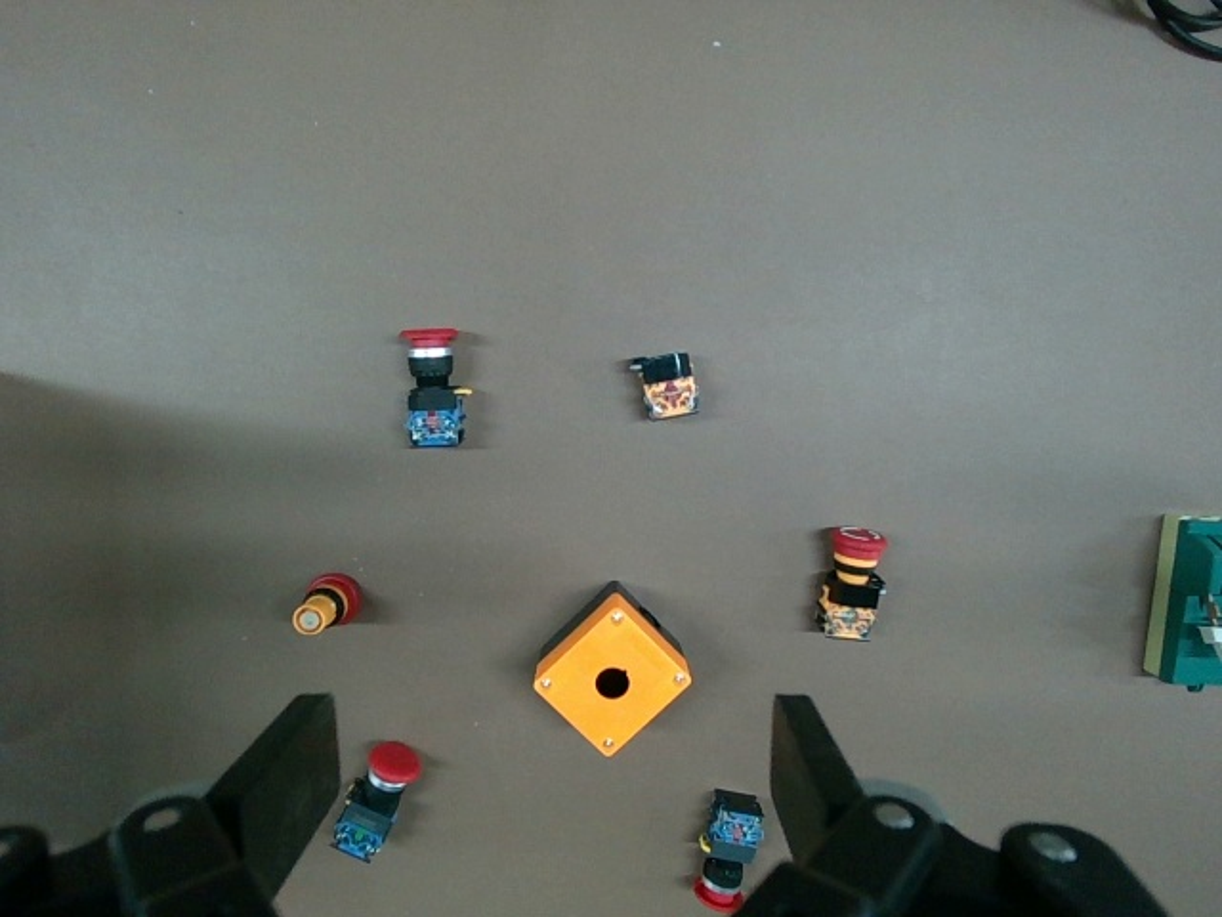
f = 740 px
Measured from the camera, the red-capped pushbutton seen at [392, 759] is 52.8 cm away.
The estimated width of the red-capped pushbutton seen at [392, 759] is 3.6 cm.
